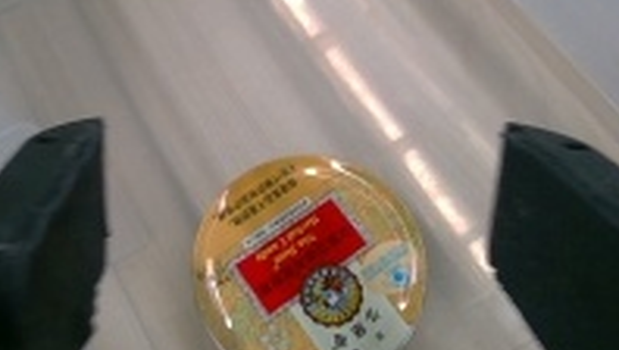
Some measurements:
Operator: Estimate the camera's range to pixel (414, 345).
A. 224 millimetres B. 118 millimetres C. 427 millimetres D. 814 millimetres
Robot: A.
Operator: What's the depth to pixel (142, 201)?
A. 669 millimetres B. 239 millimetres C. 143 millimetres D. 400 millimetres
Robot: B.
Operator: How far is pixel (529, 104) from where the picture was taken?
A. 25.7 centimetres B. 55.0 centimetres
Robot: A.
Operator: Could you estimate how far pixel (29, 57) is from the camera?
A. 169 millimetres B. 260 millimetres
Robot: B.
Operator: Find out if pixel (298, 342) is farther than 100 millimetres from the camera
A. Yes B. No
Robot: A.
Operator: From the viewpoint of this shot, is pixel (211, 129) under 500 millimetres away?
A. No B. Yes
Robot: B.
